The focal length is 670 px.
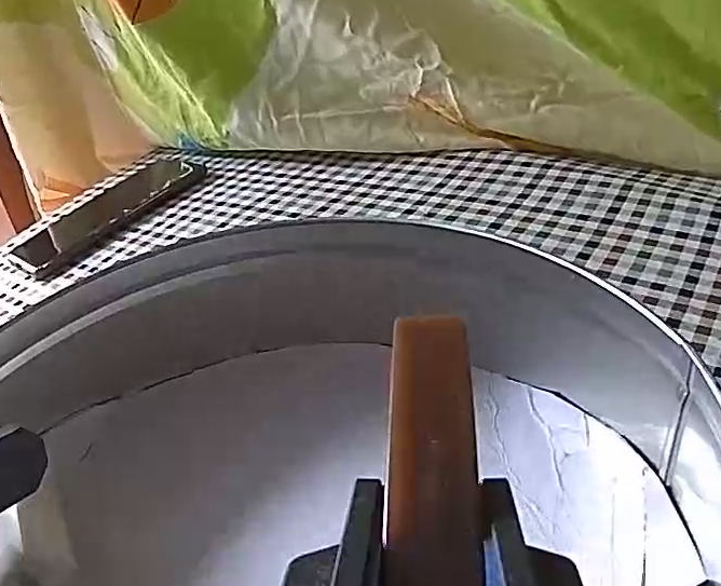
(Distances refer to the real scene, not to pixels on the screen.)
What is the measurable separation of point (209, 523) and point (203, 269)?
9.9 cm

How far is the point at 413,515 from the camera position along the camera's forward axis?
10.3cm

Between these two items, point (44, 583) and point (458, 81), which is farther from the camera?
point (458, 81)

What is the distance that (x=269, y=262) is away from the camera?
25.9cm

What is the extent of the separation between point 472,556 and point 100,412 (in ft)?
0.694

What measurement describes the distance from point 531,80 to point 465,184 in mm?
77

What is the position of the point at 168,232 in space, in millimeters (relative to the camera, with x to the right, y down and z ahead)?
(-130, -41, 435)

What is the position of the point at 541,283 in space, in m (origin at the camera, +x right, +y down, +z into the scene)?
(0.056, -0.003, 0.201)

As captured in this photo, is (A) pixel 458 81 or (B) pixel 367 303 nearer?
(B) pixel 367 303

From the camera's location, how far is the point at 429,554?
97 mm

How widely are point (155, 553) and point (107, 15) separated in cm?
45.0

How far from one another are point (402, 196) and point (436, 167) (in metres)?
0.040

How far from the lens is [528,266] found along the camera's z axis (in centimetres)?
20.2

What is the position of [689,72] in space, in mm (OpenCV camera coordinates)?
(177, -124, 319)

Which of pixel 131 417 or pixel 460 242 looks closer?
pixel 460 242

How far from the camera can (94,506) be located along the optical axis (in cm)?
22.7

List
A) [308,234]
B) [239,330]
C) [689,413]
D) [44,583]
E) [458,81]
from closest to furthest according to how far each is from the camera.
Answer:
[689,413] < [44,583] < [308,234] < [239,330] < [458,81]

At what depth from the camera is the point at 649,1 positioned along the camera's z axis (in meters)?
0.302

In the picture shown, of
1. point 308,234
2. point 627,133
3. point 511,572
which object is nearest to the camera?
point 511,572

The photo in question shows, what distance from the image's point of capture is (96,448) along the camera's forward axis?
0.823ft

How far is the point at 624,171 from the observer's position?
0.380m

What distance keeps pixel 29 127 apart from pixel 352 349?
0.510 meters

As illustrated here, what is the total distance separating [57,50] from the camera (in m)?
0.571
